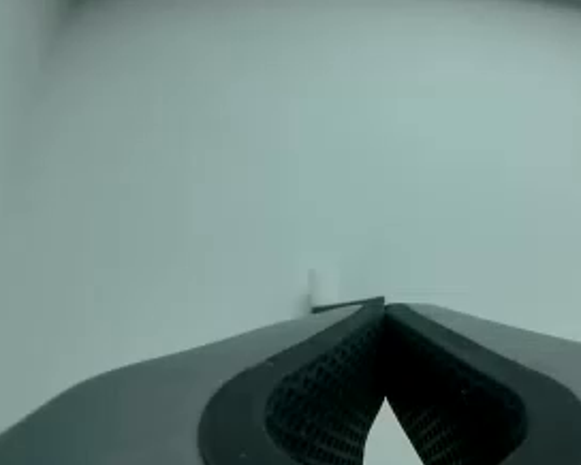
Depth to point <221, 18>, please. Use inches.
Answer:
44.0 inches or so.
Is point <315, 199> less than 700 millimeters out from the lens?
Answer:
no
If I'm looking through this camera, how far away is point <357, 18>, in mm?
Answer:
That's 1095 millimeters.
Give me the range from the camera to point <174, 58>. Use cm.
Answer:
Estimated at 107.4 centimeters.
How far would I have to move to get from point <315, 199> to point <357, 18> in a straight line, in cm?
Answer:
Just about 80.6 centimeters.
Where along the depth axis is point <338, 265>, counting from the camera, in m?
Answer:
Point <338, 265> sits about 0.890 meters away.
